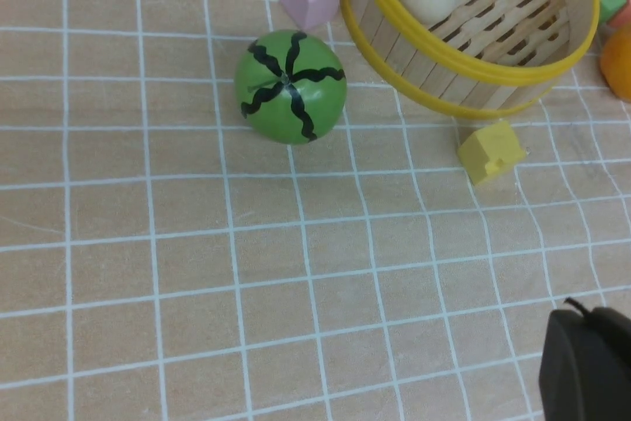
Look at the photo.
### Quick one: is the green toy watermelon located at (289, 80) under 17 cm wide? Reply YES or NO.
YES

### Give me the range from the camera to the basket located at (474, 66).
~39.6 cm

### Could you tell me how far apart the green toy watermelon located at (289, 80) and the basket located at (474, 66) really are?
~14.4 cm

